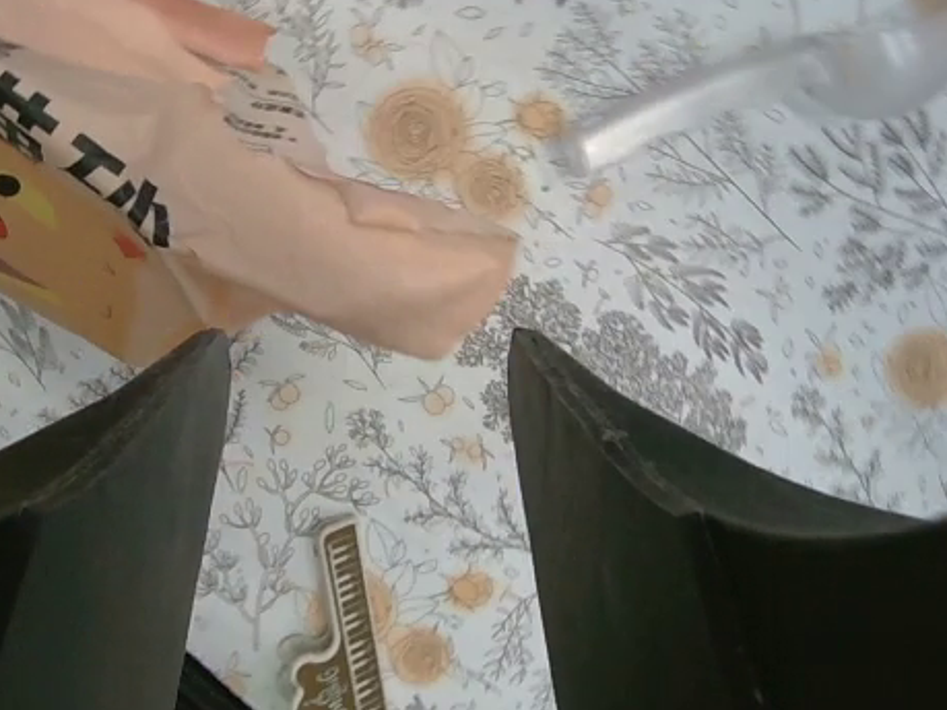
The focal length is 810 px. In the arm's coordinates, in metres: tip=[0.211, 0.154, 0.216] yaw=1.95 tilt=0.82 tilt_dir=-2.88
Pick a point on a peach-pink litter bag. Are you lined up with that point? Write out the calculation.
Peach-pink litter bag: pixel (15, 100)
Spot straight below the gripper: (346, 312)
Offset right in the image ≈ -0.076 m
Offset up in the image ≈ 0.050 m
Image right, in the arm's axes = (cos(yaw), sin(yaw)) = (cos(1.95), sin(1.95)) = (-0.370, 0.929)
Image up, in the arm's axes = (-sin(yaw), cos(yaw)) = (-0.929, -0.370)
Move = offset right * image right + offset up * image up = -0.076 * (-0.370, 0.929) + 0.050 * (-0.929, -0.370) = (-0.018, -0.089) m
Target = tip + move = (0.211, 0.154) + (-0.018, -0.089) = (0.193, 0.065) m
Distance to move = sqrt((-0.018)^2 + (-0.089)^2) = 0.091 m
Lined up (within 0.02 m)? 0.091 >= 0.02, so no
